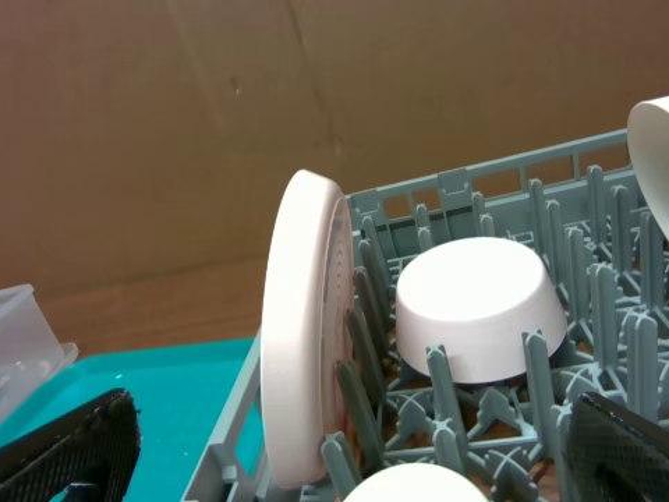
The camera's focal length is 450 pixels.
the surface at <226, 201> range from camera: 66 cm
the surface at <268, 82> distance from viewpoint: 57 cm
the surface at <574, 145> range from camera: 43 cm
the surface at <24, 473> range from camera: 7 cm
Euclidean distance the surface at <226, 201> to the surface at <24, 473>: 61 cm
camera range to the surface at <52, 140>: 66 cm
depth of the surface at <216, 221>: 67 cm
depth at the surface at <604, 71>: 49 cm
